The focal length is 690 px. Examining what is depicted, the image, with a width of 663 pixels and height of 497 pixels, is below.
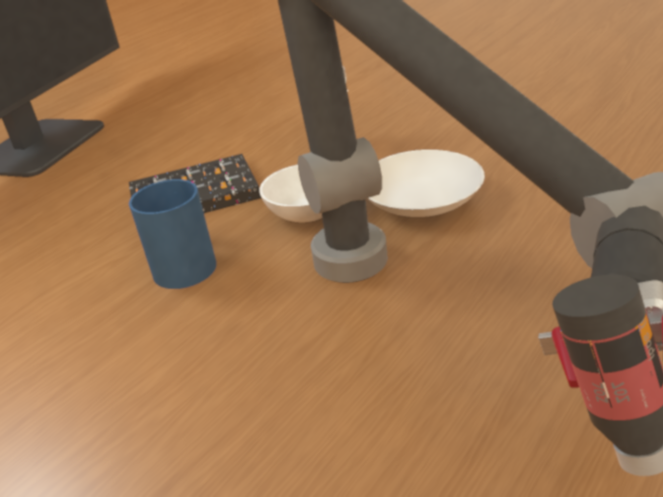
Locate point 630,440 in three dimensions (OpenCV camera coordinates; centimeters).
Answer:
(16.6, 10.6, 38.6)

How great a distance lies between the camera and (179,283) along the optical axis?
83.6 cm

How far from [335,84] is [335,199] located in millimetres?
122

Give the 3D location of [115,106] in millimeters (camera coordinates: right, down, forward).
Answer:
(-444, -294, 1416)

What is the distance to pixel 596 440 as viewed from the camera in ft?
1.910

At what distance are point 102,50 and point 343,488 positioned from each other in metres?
1.141

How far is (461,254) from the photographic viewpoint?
827 mm

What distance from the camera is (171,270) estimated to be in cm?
82.5

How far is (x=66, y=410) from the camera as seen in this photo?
68.7 centimetres

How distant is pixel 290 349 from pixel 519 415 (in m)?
0.239

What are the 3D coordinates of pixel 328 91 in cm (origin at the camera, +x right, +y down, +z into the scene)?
(-0.4, -16.3, 71.6)

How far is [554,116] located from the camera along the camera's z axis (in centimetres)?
111.2

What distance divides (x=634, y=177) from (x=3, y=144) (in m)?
1.087

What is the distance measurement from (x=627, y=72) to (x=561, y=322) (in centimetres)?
99.5

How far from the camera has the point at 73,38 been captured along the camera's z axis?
1.331 meters

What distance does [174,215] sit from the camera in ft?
2.584

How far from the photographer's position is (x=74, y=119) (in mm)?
1350
